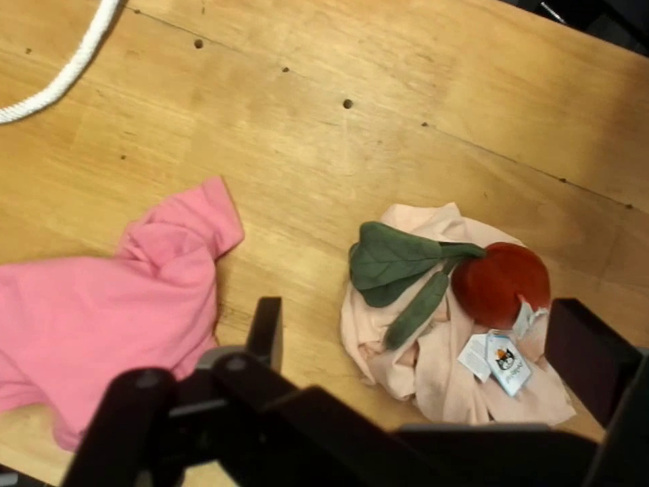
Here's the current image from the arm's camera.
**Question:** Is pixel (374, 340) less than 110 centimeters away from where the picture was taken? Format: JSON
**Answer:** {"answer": true}

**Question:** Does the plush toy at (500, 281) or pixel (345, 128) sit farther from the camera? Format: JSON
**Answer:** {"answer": "pixel (345, 128)"}

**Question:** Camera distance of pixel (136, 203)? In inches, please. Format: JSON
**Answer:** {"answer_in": 19.0}

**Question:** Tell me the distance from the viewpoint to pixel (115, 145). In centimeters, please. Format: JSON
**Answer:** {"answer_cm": 48.6}

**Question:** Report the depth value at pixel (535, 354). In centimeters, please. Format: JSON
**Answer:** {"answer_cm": 42.3}

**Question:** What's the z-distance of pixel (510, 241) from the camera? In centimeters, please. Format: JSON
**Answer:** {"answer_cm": 47.2}

